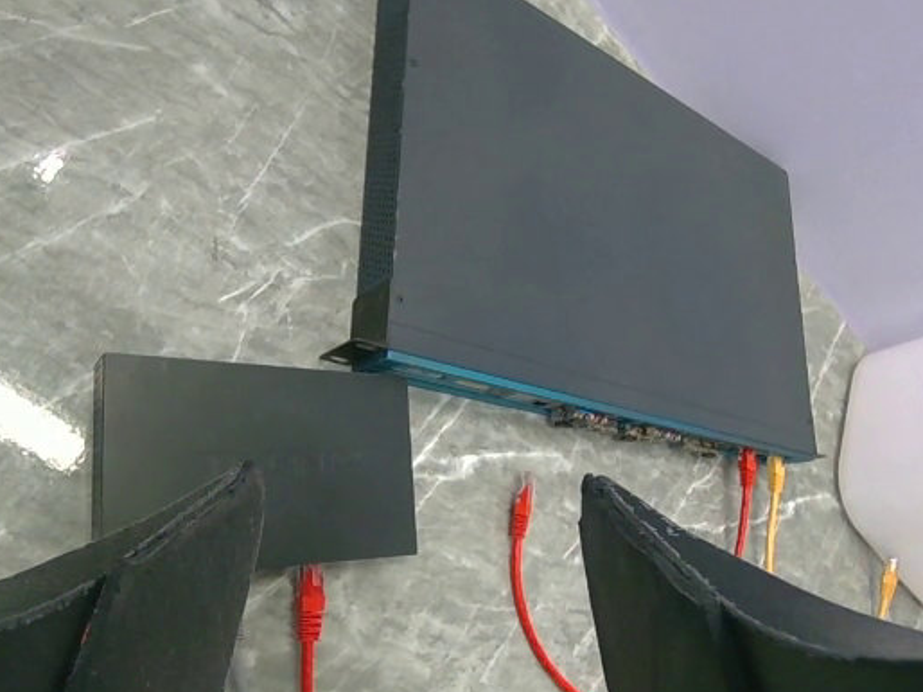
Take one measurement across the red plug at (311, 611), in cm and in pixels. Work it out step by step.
True size ~ 3.7 cm
Endpoints: (311, 567), (311, 642)
Size in pixels = 642 - 567 = 75 px
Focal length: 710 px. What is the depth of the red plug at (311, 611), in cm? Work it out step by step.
Depth = focal length * true size / size in pixels = 710 * 3.7 / 75 = 35.0 cm
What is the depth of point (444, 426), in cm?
44.1
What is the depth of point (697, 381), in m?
0.53
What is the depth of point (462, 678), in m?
0.41
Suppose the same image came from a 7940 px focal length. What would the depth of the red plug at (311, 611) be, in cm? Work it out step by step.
Depth = focal length * true size / size in pixels = 7940 * 3.7 / 75 = 391.7 cm
